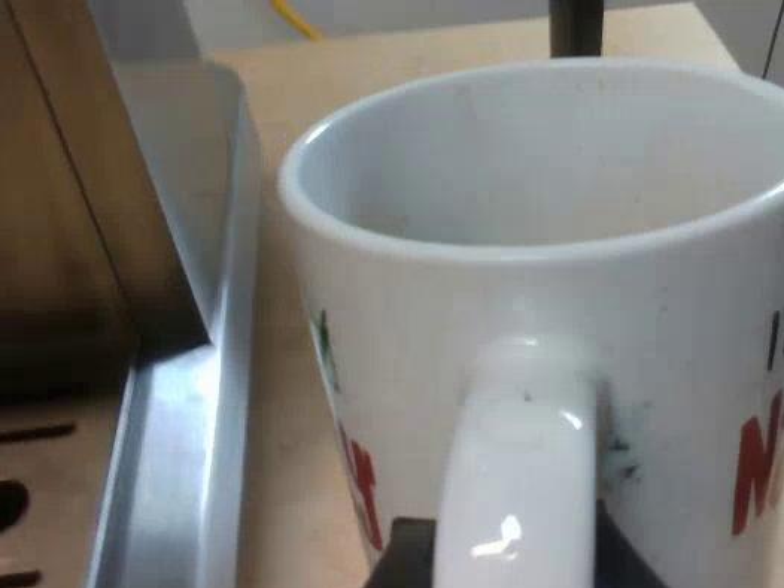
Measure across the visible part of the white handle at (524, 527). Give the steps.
Physical size ≈ 1.7 cm
Opposite edges: (436, 523), (596, 531)
Size in pixels = √((596 - 436)² + (531 - 523)²) = 160 px
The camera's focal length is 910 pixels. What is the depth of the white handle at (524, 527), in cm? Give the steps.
Distance from the camera = focal length · physical size / size in pixels = 910 · 1.7 / 160 = 9.7 cm
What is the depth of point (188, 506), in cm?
24.5
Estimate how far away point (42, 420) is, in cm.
26.0
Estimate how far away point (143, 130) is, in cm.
25.1
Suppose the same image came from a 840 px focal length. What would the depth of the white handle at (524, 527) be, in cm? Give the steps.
Distance from the camera = focal length · physical size / size in pixels = 840 · 1.7 / 160 = 8.9 cm
